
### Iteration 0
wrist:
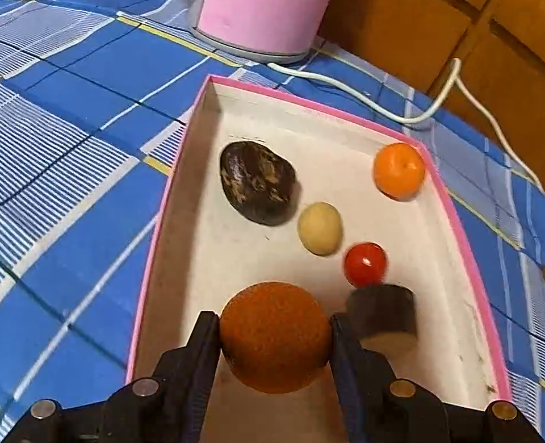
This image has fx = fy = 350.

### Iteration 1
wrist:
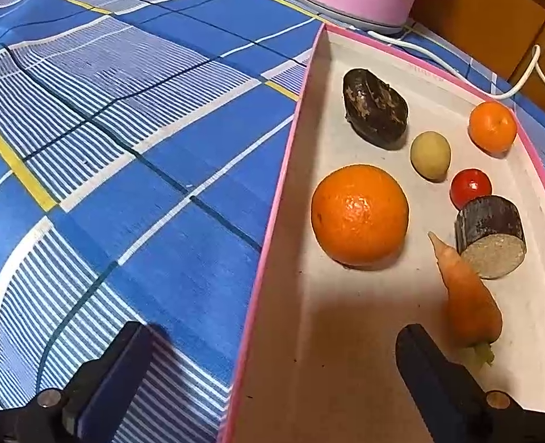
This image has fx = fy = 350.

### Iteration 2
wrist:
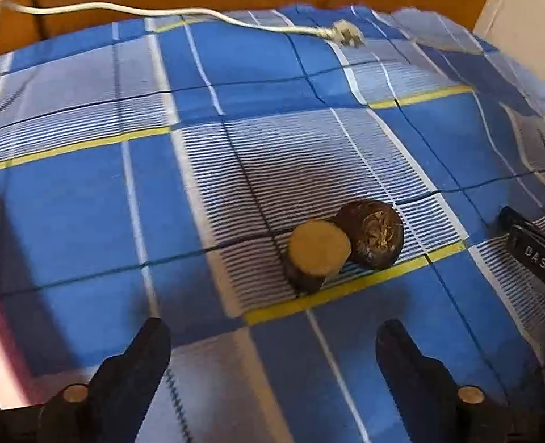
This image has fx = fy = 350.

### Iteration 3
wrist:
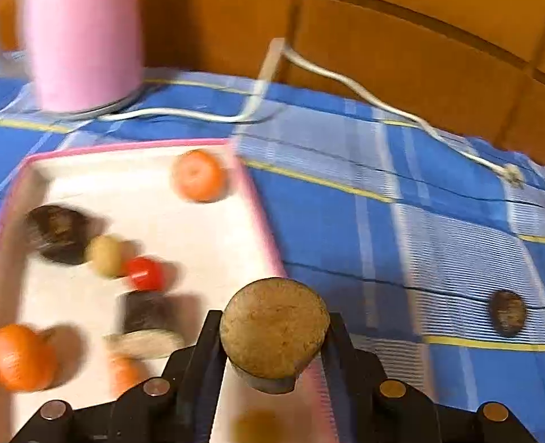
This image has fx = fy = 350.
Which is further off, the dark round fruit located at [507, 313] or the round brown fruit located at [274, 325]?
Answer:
the dark round fruit
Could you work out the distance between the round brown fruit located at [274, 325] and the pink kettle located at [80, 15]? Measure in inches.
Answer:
approx. 13.8 inches
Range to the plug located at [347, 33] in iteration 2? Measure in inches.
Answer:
approx. 13.7 inches
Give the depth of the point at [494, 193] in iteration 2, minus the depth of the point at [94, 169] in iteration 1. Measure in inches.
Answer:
4.7 inches
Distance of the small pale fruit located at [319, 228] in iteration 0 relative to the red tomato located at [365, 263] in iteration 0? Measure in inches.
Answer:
approx. 1.2 inches
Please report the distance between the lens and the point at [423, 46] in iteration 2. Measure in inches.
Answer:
approx. 16.2 inches
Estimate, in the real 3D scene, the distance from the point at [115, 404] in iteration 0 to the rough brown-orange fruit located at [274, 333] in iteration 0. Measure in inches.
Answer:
approx. 2.1 inches
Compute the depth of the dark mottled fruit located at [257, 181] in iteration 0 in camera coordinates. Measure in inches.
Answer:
approx. 7.1 inches
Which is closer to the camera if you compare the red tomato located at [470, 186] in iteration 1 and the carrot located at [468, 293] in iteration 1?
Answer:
the carrot
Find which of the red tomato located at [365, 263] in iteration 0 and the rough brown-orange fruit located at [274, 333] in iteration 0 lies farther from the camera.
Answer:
the red tomato
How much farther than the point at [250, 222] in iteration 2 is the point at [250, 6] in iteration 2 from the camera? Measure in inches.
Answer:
approx. 7.7 inches
